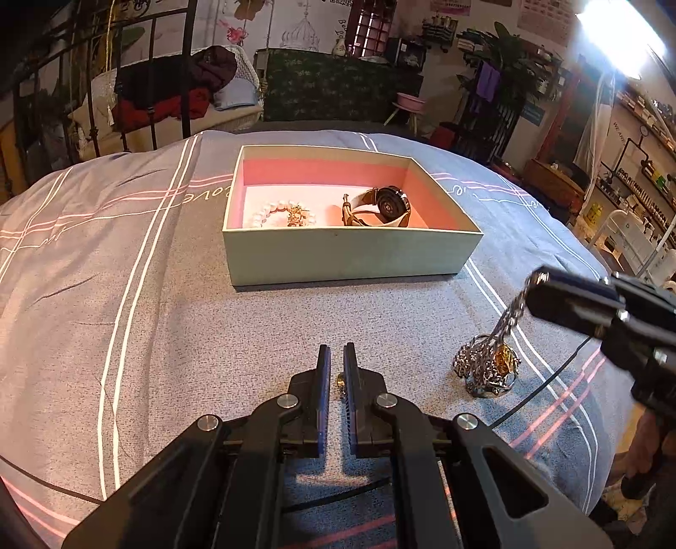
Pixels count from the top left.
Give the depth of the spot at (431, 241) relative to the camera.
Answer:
18.3 cm
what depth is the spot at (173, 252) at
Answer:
18.9 cm
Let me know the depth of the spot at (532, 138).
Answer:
168.2 cm
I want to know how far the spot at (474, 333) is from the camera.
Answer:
18.1 cm
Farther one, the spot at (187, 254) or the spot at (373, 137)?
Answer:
the spot at (373, 137)
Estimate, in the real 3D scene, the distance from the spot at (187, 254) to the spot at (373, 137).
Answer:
41.4 cm
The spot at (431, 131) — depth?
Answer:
248.7 cm
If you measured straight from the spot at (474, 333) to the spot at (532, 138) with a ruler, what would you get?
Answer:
275.9 cm
